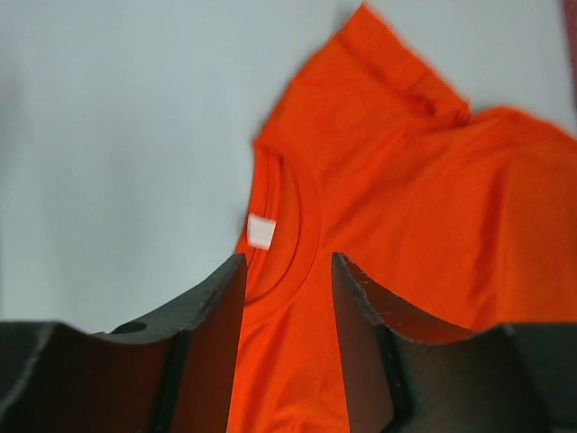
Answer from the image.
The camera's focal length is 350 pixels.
the depth at the spot at [283, 89], in millimeters?
371 millimetres.

I want to know how far the spot at [298, 271] is from the camera. I need it in millimeters.
350 millimetres.

In this photo, does the spot at [507, 252] lie less than 600 millimetres from the point the shot was taken from?
Yes.

Let me know the depth of the spot at [498, 71]. I need it in millimeters.
456 millimetres.

I'd like the distance from the camera to the spot at [234, 42]. I need it in millimeters.
362 millimetres.

Estimate depth: the spot at [250, 91]. I need it in millimeters.
360 millimetres.

Camera-to-spot at [403, 323] range, in millimeters?
76 millimetres.

